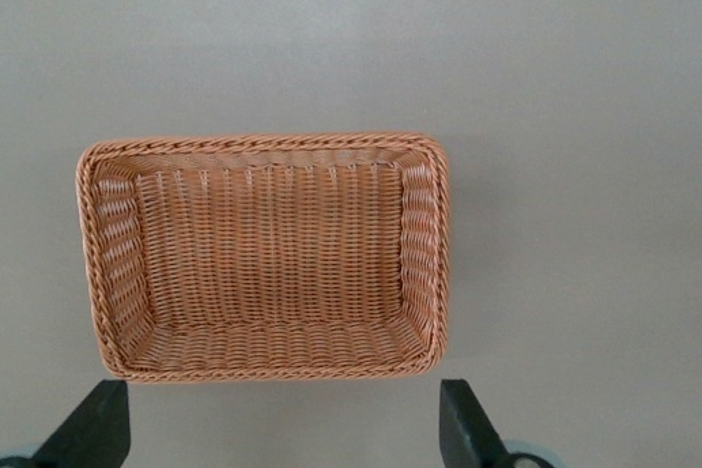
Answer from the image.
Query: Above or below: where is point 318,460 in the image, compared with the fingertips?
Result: Below
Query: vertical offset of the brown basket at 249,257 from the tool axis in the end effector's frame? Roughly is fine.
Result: Down 4 cm
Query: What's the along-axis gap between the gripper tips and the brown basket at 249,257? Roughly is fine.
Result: 39 cm
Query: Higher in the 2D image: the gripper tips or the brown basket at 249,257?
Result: The brown basket at 249,257
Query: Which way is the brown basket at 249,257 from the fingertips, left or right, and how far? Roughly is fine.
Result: Left 6 cm
